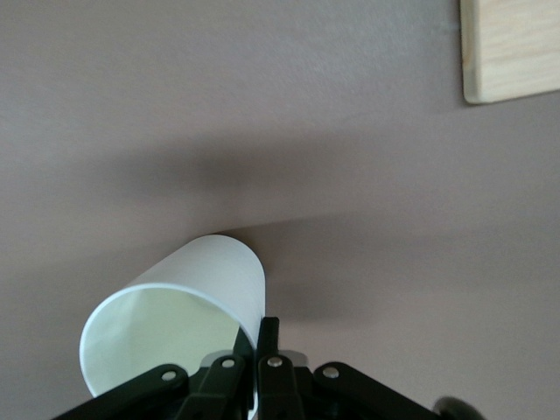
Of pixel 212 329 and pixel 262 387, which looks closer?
pixel 262 387

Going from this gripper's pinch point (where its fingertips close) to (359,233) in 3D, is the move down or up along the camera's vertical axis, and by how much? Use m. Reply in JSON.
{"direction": "up", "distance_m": 0.047}

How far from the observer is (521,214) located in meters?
0.193

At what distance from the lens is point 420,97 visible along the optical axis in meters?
0.177

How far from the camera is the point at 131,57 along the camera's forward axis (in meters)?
0.178

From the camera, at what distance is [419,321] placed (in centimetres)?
21.6

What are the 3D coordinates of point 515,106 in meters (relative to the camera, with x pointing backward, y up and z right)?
(-0.176, 0.055, 0.123)

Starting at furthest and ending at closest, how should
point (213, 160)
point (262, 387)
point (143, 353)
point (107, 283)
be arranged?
point (107, 283) > point (213, 160) > point (143, 353) > point (262, 387)

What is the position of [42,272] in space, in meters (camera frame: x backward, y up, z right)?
(-0.217, -0.040, -0.155)

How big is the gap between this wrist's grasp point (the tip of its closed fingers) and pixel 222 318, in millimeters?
56

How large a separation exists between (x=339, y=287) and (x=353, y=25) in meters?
0.147

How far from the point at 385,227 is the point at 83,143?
0.181 m

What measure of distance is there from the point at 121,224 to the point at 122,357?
80 millimetres

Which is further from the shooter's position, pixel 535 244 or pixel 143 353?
pixel 535 244

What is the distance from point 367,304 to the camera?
0.703 ft

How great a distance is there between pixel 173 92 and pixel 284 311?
14.7 centimetres

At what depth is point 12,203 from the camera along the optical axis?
20.5 cm

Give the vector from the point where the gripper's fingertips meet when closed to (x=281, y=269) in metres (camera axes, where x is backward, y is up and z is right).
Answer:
(-0.046, 0.024, 0.010)

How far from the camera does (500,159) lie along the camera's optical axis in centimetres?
18.5

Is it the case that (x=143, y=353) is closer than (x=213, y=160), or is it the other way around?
(x=143, y=353)

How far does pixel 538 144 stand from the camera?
18.1 centimetres

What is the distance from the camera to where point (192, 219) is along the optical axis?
0.203m

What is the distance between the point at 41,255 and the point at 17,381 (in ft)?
0.353

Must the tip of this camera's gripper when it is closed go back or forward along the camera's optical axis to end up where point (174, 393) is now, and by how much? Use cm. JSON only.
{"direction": "back", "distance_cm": 5.9}

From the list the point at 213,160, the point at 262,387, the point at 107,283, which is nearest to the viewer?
the point at 262,387

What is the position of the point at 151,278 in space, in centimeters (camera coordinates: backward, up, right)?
(-13.5, -2.7, -5.2)

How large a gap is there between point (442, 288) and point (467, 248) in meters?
0.029
